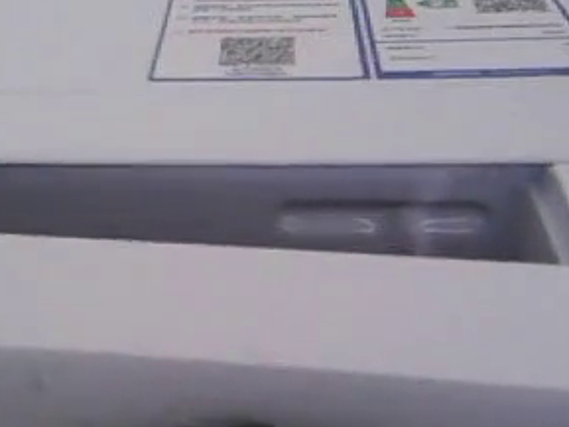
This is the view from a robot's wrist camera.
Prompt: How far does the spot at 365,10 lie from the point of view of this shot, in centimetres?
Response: 23.1

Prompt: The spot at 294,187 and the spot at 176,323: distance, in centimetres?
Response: 5.3

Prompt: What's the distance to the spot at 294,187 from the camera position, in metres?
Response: 0.168

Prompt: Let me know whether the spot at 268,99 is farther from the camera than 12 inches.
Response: No.

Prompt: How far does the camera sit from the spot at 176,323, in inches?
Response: 4.7

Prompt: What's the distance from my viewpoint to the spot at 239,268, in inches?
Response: 5.1

